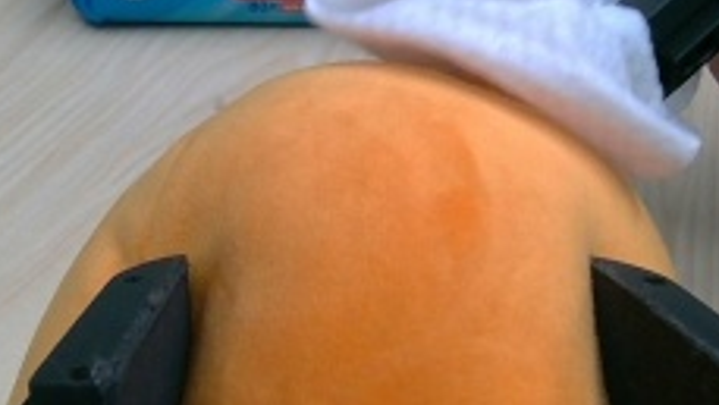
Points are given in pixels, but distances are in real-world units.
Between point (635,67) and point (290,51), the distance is 0.21 m.
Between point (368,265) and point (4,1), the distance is 0.31 m.
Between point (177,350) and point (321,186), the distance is 0.03 m.
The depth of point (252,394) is 0.08 m.
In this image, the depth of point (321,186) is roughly 0.09 m.
